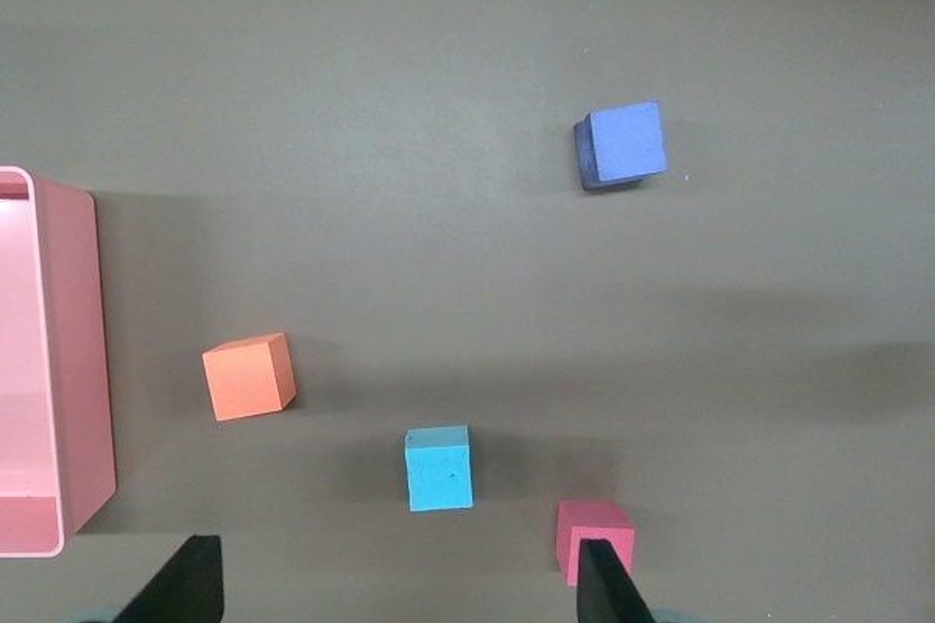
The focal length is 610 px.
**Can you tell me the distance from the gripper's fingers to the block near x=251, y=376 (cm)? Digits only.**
39.6

